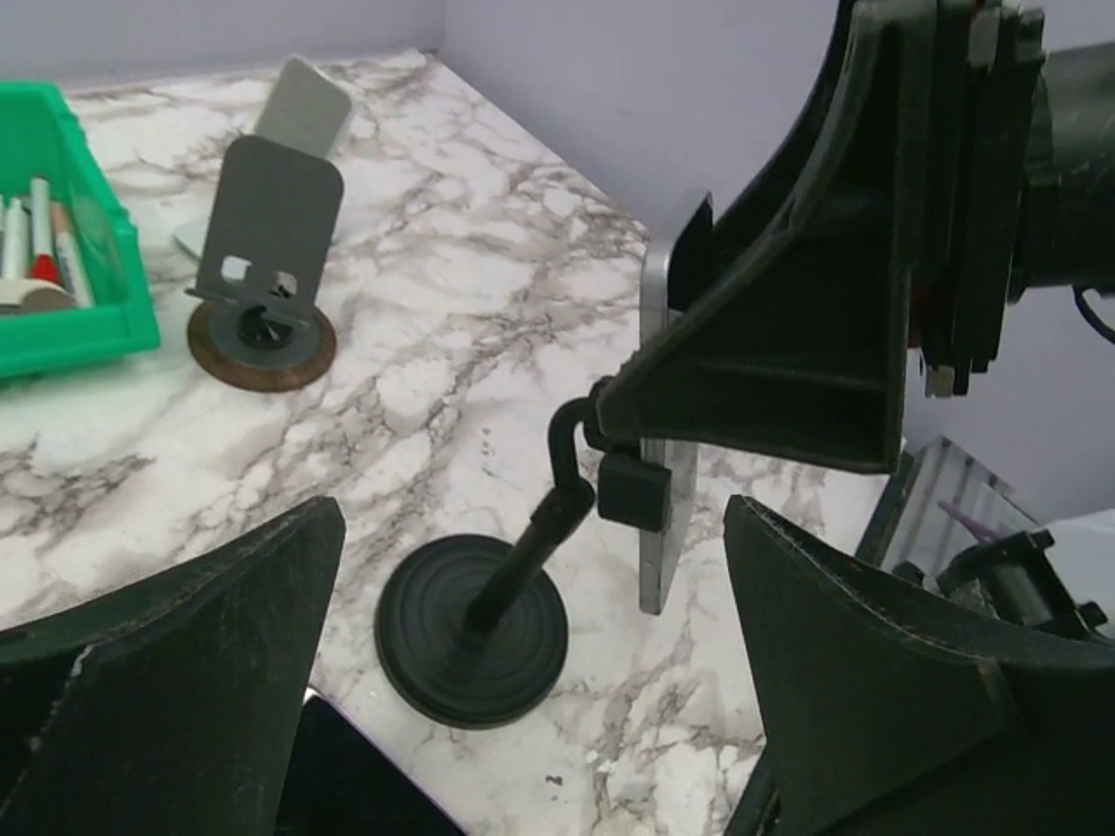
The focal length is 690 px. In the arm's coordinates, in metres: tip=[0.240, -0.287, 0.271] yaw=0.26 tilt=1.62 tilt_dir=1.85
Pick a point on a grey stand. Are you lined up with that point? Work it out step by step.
Grey stand: pixel (260, 260)
Spot straight below the gripper: (354, 798)
Offset right in the picture ~ -0.122 m
Offset up in the picture ~ 0.258 m
Picture right, in the arm's axes = (cos(yaw), sin(yaw)) = (cos(0.26), sin(0.26)) = (0.966, 0.257)
Picture up, in the arm's axes = (-sin(yaw), cos(yaw)) = (-0.257, 0.966)
Move = offset right * picture right + offset up * picture up = -0.122 * (0.966, 0.257) + 0.258 * (-0.257, 0.966) = (-0.184, 0.218) m
New position = tip + move = (0.240, -0.287) + (-0.184, 0.218) = (0.056, -0.069) m
Distance to move = sqrt((-0.184)**2 + 0.218**2) = 0.285 m
Lined up (within 0.02 m)? 0.285 >= 0.02, so no
